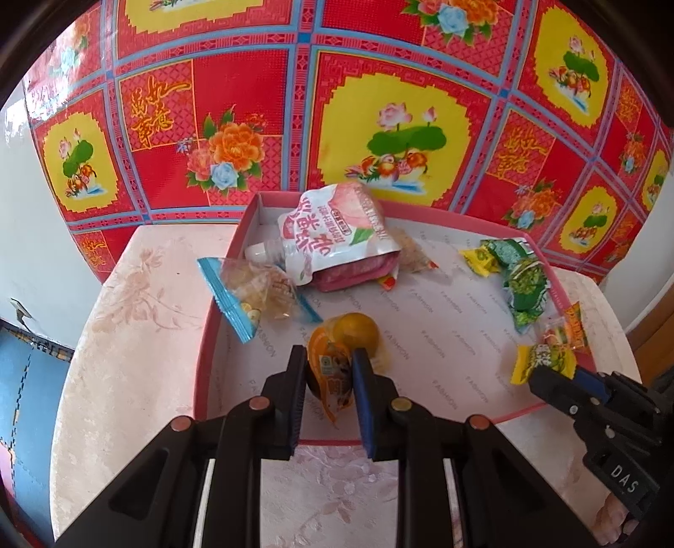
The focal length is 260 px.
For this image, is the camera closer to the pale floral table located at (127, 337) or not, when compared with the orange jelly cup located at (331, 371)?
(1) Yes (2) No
2
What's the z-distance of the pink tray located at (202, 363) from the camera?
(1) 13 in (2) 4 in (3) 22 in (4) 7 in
2
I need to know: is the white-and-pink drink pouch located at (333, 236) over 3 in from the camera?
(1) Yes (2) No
1
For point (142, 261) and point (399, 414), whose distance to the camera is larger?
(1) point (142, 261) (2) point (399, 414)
1
